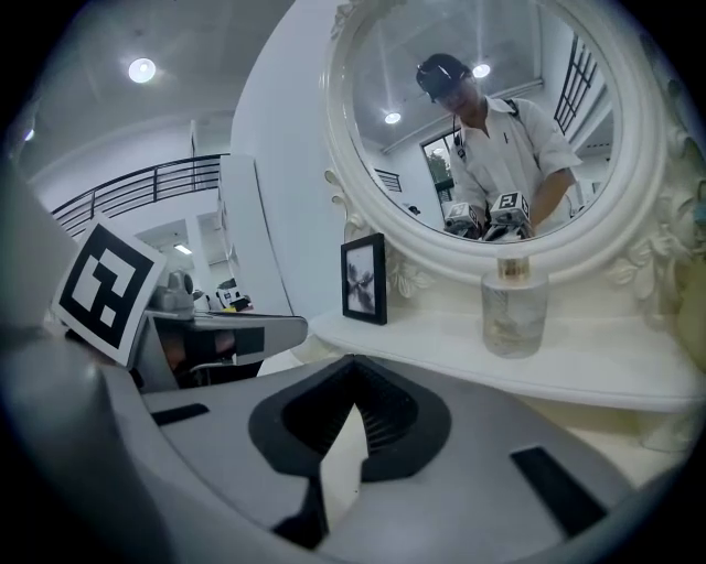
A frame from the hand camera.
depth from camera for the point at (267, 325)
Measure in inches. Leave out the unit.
4.5

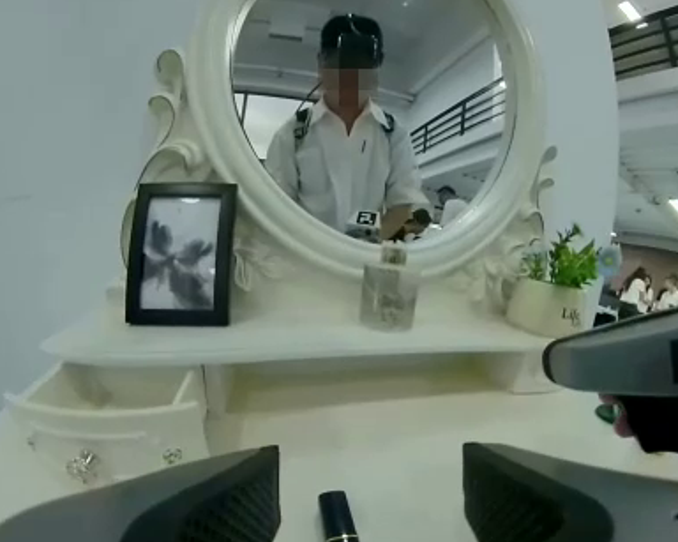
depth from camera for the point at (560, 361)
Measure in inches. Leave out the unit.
3.9

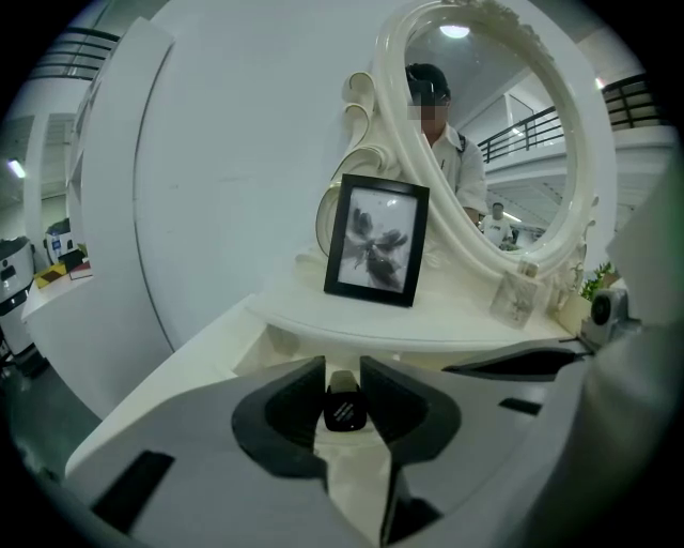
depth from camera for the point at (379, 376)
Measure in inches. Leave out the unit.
3.3

